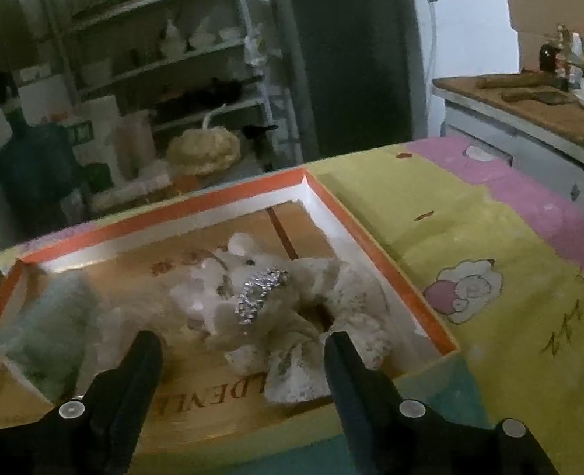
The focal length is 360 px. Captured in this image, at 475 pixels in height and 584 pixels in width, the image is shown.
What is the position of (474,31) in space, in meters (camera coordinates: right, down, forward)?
(0.883, -0.949, 1.323)

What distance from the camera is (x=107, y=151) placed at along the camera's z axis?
1.185 metres

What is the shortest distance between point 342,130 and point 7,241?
5.433 feet

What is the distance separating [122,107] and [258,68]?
32.33 inches

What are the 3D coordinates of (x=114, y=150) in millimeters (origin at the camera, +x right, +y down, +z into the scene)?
(-676, -342, 1240)

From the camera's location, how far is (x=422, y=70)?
1.866 m

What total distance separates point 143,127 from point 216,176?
1.419ft

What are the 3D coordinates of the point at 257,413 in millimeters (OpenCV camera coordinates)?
(-15, 88, 164)

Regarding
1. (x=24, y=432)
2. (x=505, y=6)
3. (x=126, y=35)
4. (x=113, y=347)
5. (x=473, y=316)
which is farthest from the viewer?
(x=126, y=35)

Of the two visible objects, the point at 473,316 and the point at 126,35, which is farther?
the point at 126,35

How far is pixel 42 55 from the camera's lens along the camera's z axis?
1.407 meters

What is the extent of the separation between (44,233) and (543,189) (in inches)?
46.12

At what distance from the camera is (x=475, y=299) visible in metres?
0.202

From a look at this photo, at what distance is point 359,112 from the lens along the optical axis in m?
1.874

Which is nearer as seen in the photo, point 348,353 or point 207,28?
point 348,353

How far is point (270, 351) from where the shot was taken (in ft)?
0.559

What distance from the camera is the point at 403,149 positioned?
1.369ft

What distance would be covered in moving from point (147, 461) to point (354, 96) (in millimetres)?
1936

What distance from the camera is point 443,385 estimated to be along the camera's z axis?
15.3 cm

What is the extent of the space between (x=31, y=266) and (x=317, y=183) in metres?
0.286

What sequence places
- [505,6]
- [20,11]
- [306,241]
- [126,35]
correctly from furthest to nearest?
1. [126,35]
2. [20,11]
3. [505,6]
4. [306,241]

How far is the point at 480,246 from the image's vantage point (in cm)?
24.1
